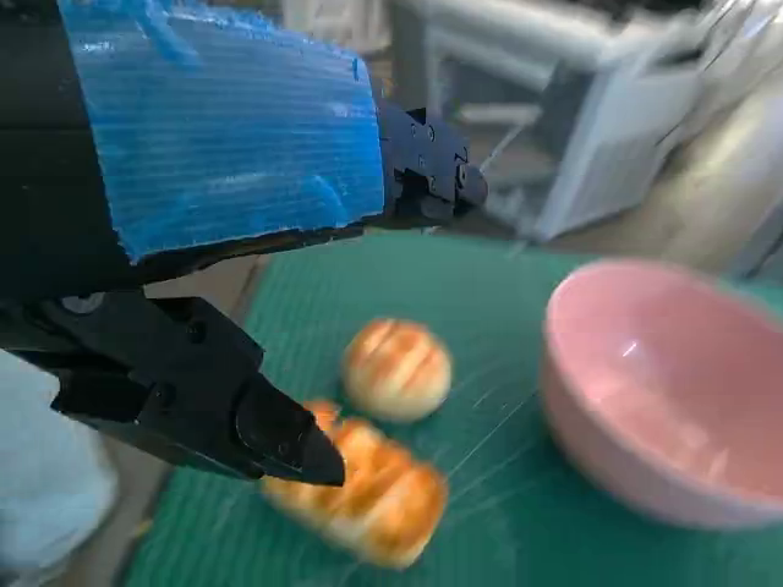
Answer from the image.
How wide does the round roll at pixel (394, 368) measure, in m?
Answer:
0.078 meters
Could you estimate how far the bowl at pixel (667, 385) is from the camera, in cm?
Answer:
38.8 centimeters
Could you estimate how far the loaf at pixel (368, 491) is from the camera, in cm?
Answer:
25.3 centimeters
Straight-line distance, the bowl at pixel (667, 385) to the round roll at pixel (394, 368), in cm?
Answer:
23.4 centimeters
